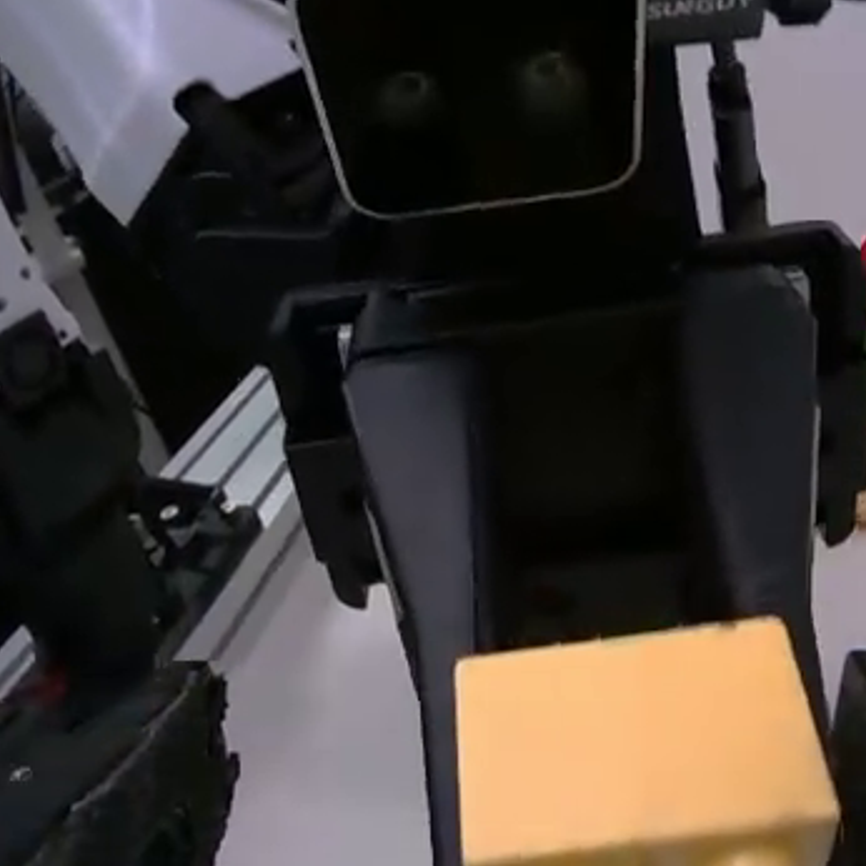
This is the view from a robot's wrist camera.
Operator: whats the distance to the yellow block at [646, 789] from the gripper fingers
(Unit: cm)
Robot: Measured from the fingertips, the yellow block at [646, 789] is 2 centimeters away.
